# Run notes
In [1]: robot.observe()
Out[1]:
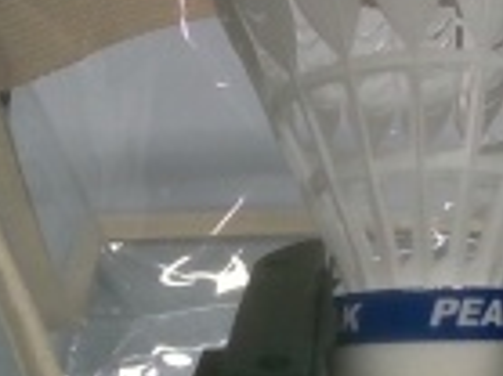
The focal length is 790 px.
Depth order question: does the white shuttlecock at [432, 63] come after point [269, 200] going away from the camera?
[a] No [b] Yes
a
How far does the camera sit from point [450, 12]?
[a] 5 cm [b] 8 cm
b
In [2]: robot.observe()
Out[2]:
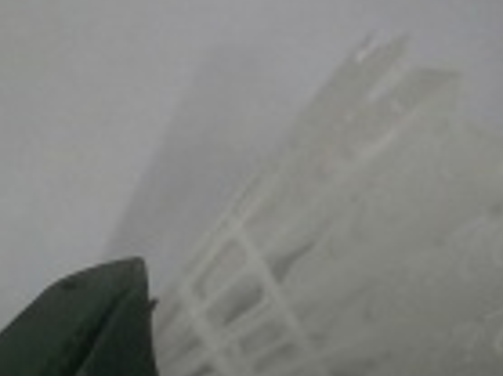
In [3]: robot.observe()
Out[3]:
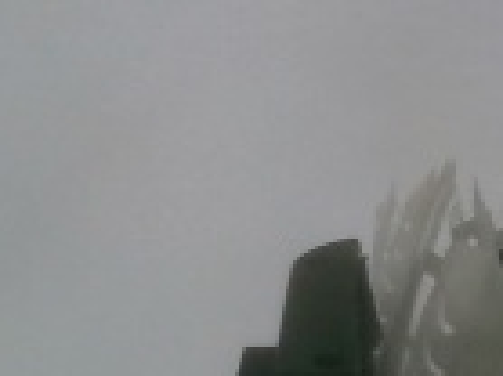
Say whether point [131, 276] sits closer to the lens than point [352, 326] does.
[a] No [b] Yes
a
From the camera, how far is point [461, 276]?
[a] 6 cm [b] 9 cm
b
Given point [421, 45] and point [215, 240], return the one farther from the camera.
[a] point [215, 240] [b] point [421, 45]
b
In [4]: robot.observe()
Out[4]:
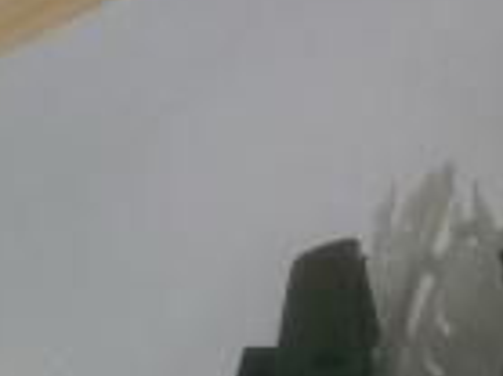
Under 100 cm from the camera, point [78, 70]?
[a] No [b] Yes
b
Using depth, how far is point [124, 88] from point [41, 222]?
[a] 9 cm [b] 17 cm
a
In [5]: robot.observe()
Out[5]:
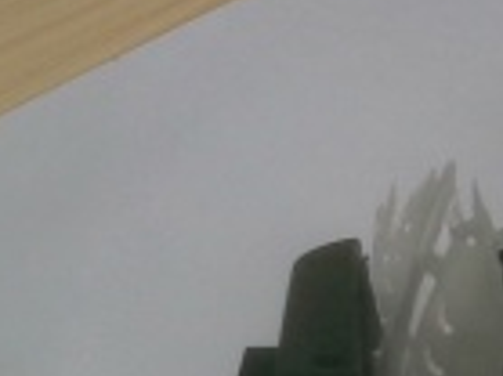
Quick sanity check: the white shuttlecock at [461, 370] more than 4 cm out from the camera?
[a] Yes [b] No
a
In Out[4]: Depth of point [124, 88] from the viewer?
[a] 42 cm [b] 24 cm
a
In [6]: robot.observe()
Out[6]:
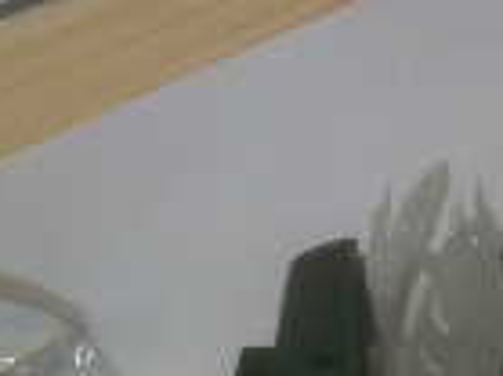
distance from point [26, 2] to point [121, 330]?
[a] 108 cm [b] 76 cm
a
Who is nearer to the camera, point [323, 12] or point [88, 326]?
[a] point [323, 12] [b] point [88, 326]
b
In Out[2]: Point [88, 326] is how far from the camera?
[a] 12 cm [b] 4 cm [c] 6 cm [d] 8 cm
d
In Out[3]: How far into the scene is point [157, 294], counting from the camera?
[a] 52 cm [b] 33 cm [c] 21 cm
b
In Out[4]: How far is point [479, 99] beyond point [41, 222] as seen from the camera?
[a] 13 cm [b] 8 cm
b
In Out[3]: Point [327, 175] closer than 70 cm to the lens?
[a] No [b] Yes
b
